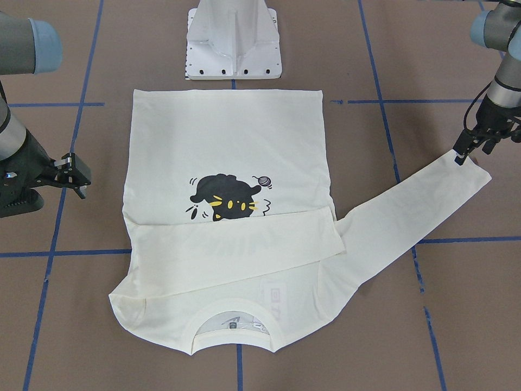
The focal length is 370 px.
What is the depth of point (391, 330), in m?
0.776
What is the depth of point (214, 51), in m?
1.049
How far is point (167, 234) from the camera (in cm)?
82.9
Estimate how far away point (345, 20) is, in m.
1.143
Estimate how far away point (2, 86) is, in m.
0.998
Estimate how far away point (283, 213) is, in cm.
86.9
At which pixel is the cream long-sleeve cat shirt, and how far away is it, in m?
(234, 230), 0.841 m
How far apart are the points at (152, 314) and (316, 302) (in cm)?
33.8
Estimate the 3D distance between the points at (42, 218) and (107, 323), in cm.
29.0
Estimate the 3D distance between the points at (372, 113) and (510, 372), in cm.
66.4
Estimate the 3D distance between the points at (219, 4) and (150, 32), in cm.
28.9
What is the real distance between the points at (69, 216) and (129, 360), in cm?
34.7
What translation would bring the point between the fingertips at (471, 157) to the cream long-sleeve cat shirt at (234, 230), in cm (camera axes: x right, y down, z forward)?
-58.3, 17.3, -9.2
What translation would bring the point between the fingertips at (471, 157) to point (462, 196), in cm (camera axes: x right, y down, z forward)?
-3.3, 9.6, -1.9
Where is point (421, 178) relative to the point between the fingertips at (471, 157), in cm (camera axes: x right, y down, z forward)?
-12.8, 5.2, -0.8
